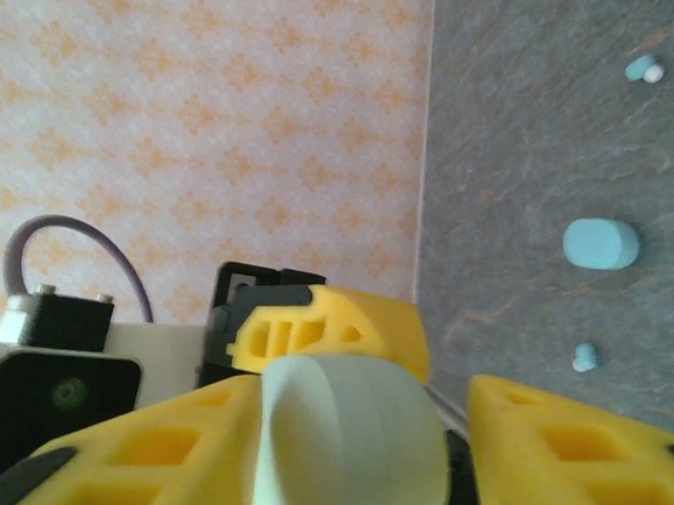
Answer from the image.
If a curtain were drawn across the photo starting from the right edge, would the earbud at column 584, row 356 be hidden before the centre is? yes
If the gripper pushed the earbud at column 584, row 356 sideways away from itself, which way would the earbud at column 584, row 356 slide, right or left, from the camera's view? right
